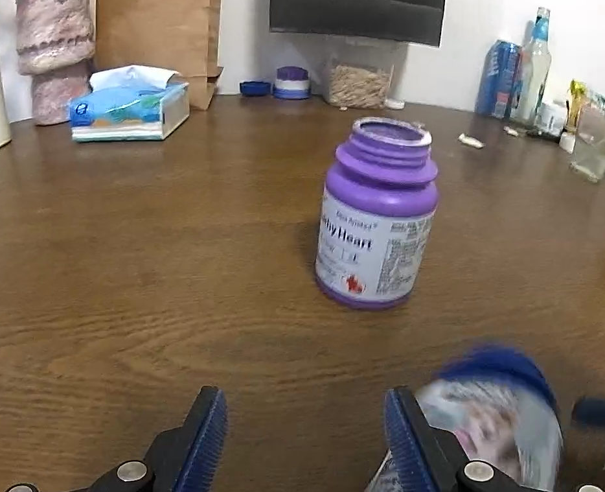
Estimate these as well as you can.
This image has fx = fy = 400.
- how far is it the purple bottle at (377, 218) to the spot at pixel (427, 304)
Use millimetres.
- 77mm
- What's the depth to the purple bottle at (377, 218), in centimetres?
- 19.9cm
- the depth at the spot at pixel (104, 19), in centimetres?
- 51.3cm
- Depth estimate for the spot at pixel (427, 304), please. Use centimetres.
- 24.2cm
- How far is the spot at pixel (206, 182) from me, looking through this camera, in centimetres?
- 36.1cm
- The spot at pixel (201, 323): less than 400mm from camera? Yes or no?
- yes
